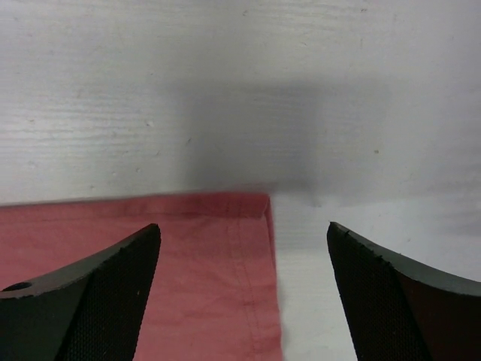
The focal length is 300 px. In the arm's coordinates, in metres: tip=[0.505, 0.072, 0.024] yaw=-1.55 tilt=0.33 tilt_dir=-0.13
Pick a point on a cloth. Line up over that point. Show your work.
Cloth: pixel (213, 308)
Where the gripper would land: (243, 210)
Error right in the picture: about -0.021 m
Error up in the picture: about -0.085 m
Picture right, in the arm's axes = (cos(yaw), sin(yaw)) = (cos(-1.55), sin(-1.55)) = (0.021, -1.000)
Picture up, in the arm's axes = (-sin(yaw), cos(yaw)) = (1.000, 0.021)
Move = error right * picture right + error up * picture up = -0.021 * (0.021, -1.000) + (-0.085) * (1.000, 0.021) = (-0.085, 0.019) m
New position = tip + move = (0.505, 0.072) + (-0.085, 0.019) = (0.420, 0.091) m
Length of the move = sqrt((-0.085)^2 + 0.019^2) = 0.087 m
Lined up before the move (within 0.02 m)? 0.087 >= 0.02, so no
